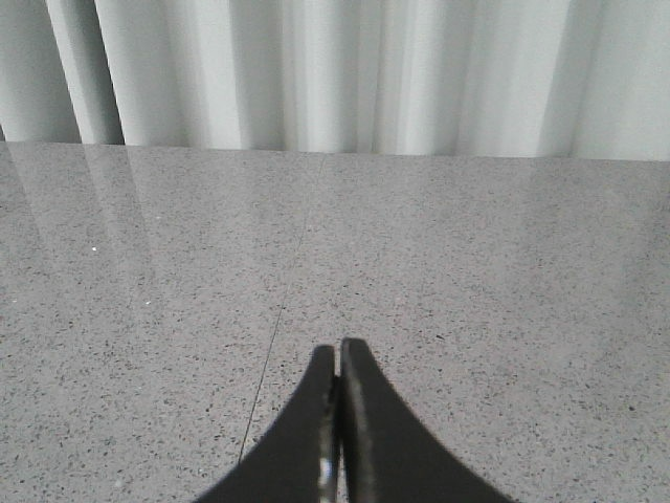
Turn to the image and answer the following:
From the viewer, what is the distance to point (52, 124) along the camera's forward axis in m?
0.735

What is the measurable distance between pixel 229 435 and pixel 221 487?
26.5 centimetres

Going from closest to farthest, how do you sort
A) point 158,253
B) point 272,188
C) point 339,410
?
1. point 339,410
2. point 158,253
3. point 272,188

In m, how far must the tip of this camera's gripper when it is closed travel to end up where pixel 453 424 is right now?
0.228

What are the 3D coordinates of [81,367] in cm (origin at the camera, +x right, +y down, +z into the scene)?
(-17.3, 8.8, 36.0)

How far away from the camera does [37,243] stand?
50.1 centimetres

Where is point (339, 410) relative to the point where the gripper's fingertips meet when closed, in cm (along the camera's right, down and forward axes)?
(-0.2, -0.2, -2.7)

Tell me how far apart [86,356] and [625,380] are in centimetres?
37.1

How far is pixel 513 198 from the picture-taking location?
1.894 feet

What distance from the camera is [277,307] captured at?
1.358 feet

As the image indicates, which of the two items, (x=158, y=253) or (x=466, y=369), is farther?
(x=158, y=253)

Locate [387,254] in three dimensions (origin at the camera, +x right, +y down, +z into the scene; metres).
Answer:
(0.052, 0.014, 0.480)

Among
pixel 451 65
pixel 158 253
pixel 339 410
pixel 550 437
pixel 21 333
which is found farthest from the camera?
pixel 451 65

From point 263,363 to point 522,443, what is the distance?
17.3 cm

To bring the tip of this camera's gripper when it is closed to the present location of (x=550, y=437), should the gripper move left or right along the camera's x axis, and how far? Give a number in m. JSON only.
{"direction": "right", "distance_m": 0.127}

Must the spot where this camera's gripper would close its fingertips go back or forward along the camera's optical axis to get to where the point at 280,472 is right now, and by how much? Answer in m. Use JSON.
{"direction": "back", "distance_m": 0.049}

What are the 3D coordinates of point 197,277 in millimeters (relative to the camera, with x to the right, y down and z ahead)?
(-117, 33, 450)

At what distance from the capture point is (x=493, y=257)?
47.7 centimetres

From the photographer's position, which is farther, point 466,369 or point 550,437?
point 466,369

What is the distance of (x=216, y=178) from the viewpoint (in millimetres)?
626

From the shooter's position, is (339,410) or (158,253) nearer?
(339,410)

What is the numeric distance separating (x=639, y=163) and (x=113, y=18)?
2.228 feet

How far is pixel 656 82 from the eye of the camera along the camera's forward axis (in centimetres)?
62.8

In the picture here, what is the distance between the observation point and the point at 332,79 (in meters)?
0.655

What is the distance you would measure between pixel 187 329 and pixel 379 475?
1.136ft

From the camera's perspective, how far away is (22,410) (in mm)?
328

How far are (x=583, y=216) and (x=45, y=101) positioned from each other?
0.701 meters
